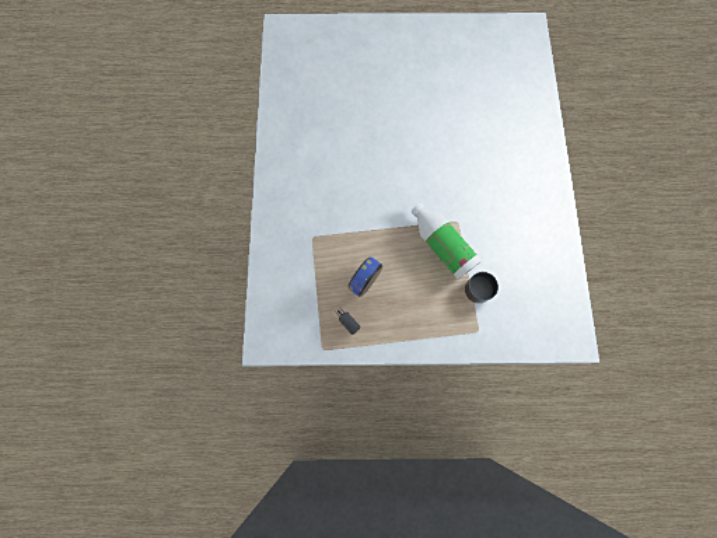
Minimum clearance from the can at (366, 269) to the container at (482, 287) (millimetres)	185
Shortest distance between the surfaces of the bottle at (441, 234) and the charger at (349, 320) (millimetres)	227
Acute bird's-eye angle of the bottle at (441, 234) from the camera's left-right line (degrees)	53
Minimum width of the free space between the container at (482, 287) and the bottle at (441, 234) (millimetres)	12
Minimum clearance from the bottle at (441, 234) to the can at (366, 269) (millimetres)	112
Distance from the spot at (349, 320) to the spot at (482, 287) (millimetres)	302
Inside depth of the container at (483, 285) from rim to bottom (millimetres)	33
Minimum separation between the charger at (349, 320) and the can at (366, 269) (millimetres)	40
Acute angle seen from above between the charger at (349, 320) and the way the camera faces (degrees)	42
